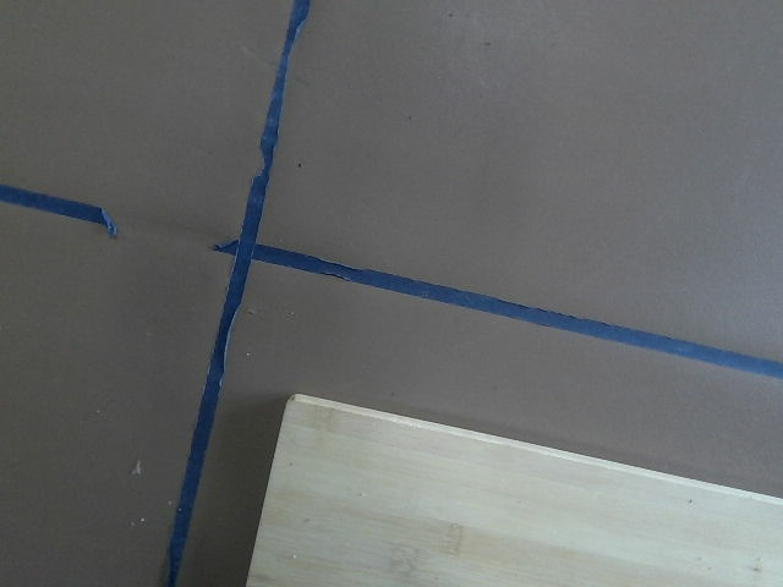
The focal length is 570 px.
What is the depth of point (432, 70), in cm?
35.1
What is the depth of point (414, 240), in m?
0.35
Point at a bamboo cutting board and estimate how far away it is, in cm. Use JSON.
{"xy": [387, 500], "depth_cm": 34.2}
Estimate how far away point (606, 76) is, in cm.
35.4
